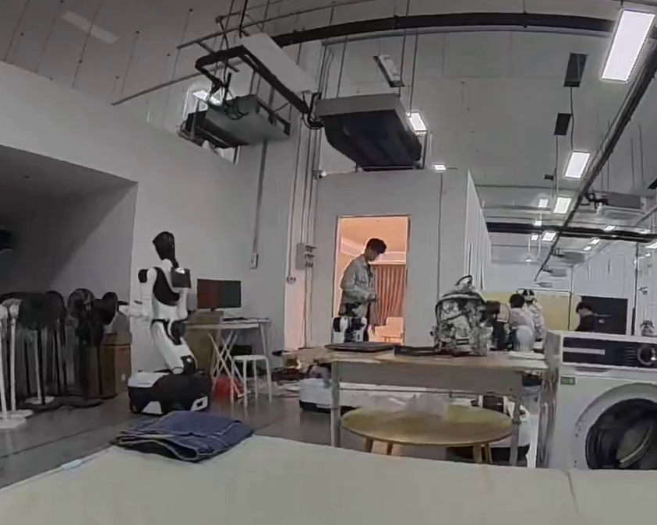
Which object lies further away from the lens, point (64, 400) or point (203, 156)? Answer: Point (203, 156).
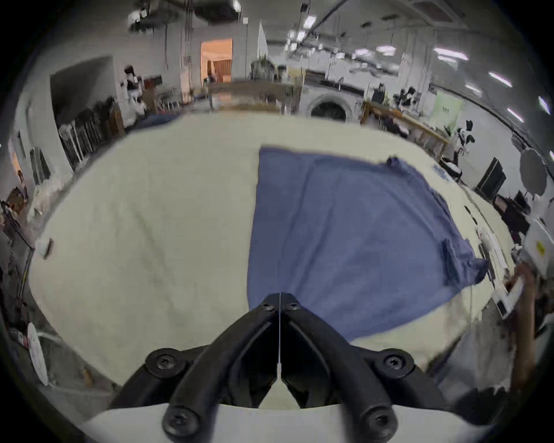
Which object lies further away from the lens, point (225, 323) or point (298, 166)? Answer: Point (298, 166).
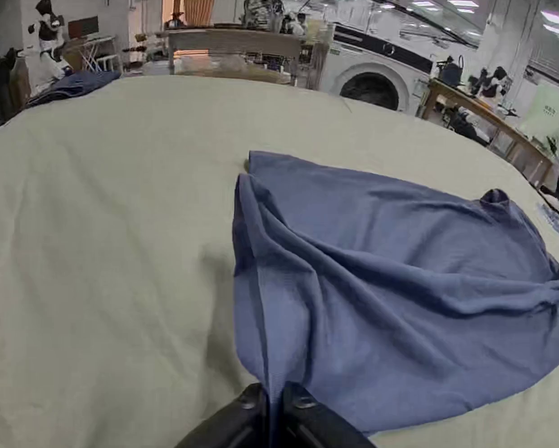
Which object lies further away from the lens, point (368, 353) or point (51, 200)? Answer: Point (51, 200).
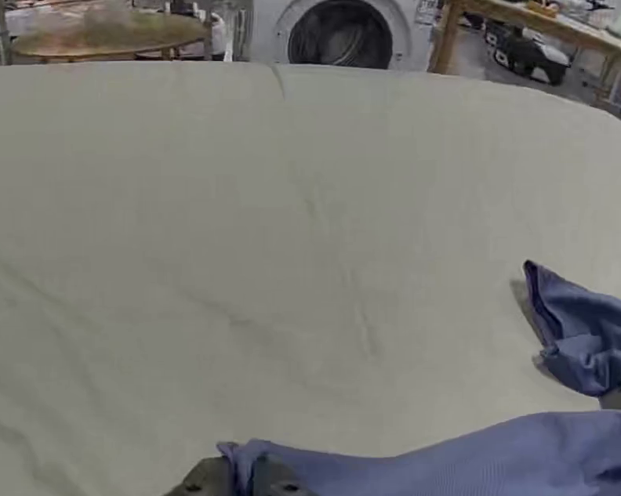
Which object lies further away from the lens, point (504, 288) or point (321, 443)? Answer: Point (504, 288).
